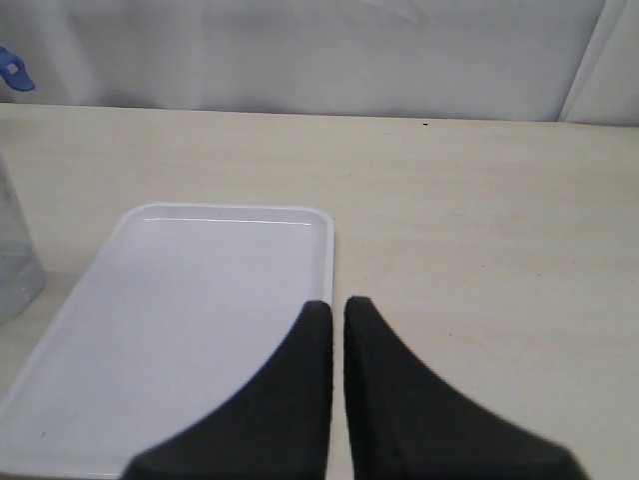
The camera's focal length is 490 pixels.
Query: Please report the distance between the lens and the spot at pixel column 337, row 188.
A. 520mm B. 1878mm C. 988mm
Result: A. 520mm
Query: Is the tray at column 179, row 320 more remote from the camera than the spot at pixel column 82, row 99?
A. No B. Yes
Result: A. No
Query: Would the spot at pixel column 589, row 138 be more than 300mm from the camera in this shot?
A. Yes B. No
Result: A. Yes
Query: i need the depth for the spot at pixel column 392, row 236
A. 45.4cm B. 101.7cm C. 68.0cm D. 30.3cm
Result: A. 45.4cm
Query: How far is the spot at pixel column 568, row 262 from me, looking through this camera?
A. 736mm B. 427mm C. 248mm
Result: B. 427mm
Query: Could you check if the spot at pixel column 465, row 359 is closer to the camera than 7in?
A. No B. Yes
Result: A. No
